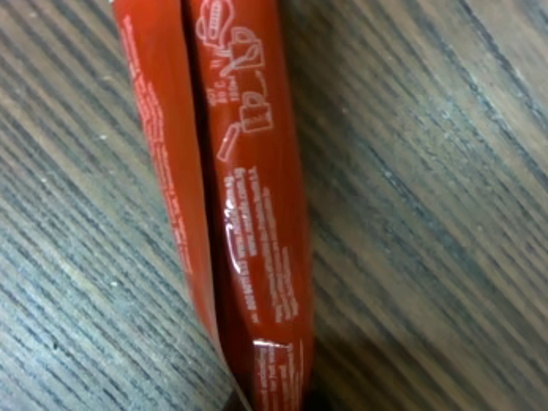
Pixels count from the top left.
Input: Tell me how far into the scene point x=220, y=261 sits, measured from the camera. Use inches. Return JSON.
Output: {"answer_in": 3.1}
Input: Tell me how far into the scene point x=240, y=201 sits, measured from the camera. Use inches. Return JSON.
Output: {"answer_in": 3.0}
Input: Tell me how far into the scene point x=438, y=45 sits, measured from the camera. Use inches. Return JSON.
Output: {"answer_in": 3.3}
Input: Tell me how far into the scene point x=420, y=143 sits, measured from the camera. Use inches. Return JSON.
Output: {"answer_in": 3.5}
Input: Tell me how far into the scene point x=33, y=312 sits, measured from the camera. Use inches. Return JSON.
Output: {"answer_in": 3.8}
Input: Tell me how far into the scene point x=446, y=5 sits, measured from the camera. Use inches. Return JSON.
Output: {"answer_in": 3.3}
